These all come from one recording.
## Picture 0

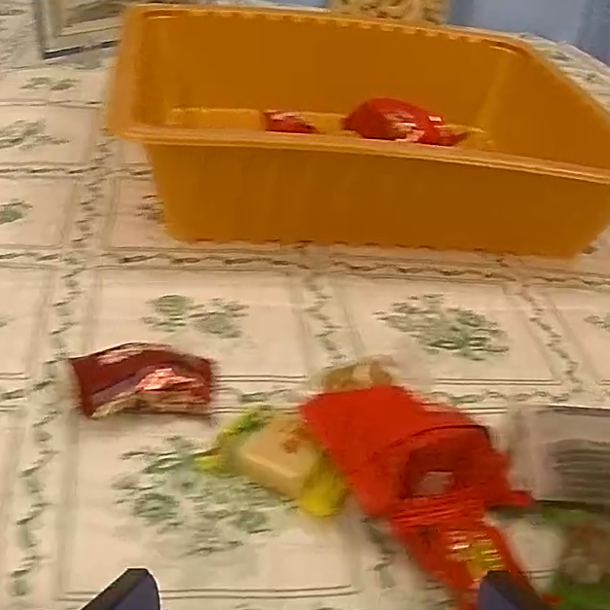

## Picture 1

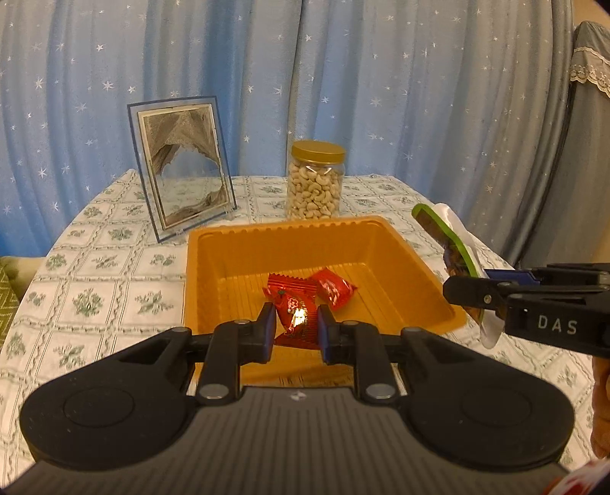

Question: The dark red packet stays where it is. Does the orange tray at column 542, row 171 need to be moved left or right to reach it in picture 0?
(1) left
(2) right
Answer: (1) left

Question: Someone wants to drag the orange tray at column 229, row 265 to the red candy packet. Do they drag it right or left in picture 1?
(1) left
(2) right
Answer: (2) right

